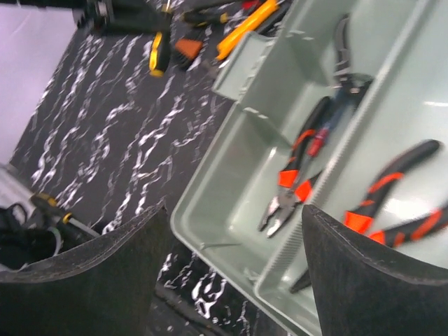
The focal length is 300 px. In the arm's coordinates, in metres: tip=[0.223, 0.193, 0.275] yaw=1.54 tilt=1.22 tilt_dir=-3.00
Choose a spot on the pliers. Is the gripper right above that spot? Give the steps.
Pliers: pixel (425, 225)
Where the gripper would land: (289, 231)
Gap right in the picture ~ 0.096 m
Gap up in the picture ~ -0.001 m
Picture right, in the arm's axes = (cos(yaw), sin(yaw)) = (cos(1.54), sin(1.54)) = (0.031, 1.000)
Picture up, in the arm's axes = (-sin(yaw), cos(yaw)) = (-1.000, 0.031)
Move = gap right * picture right + gap up * picture up = 0.096 * (0.031, 1.000) + (-0.001) * (-1.000, 0.031) = (0.004, 0.096) m
Target = tip + move = (0.223, 0.193) + (0.004, 0.096) = (0.227, 0.289) m
Length of the move = sqrt(0.004**2 + 0.096**2) = 0.096 m
Lined up (within 0.02 m)? 0.096 >= 0.02, so no
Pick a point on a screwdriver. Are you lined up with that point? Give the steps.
Screwdriver: pixel (161, 43)
Where the gripper would land: (289, 231)
Gap right in the picture ~ -0.158 m
Gap up in the picture ~ 0.250 m
Picture right, in the arm's axes = (cos(yaw), sin(yaw)) = (cos(1.54), sin(1.54)) = (0.031, 1.000)
Picture up, in the arm's axes = (-sin(yaw), cos(yaw)) = (-1.000, 0.031)
Move = gap right * picture right + gap up * picture up = -0.158 * (0.031, 1.000) + 0.250 * (-1.000, 0.031) = (-0.255, -0.150) m
Target = tip + move = (0.223, 0.193) + (-0.255, -0.150) = (-0.032, 0.043) m
Length of the move = sqrt((-0.255)**2 + (-0.150)**2) = 0.296 m
Lined up (within 0.02 m)? 0.296 >= 0.02, so no
